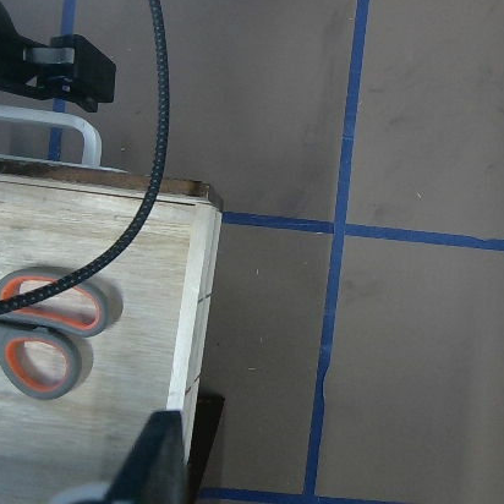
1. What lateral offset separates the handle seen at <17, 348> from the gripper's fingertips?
left by 198 mm
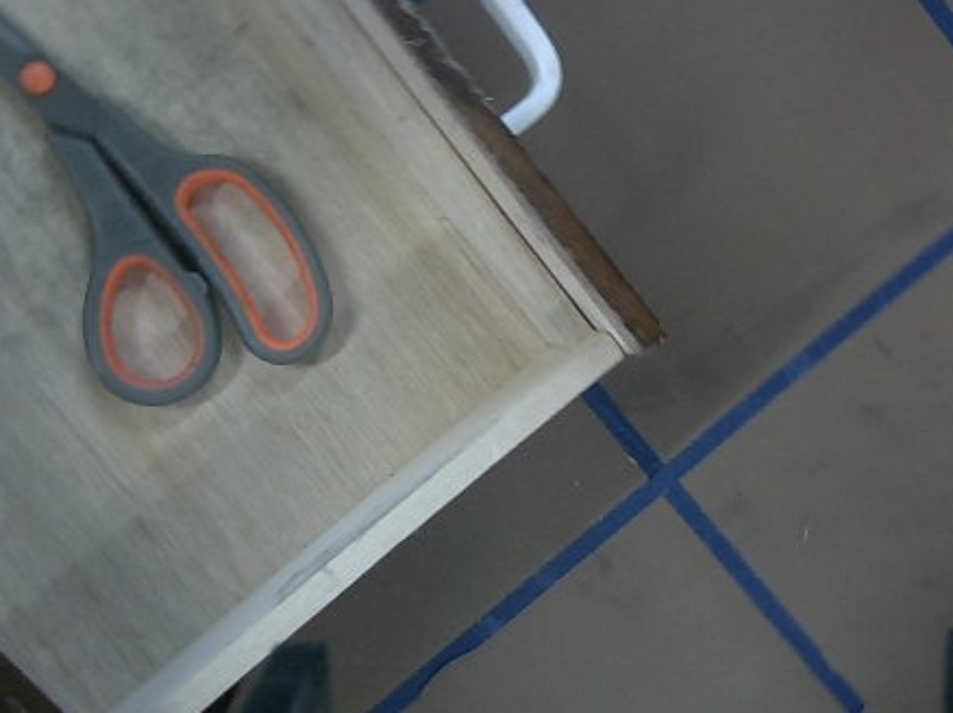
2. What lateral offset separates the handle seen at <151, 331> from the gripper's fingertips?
left by 143 mm
